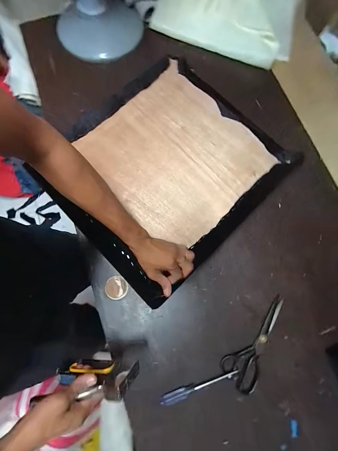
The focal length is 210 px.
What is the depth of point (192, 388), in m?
0.48
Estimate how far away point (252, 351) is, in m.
0.51
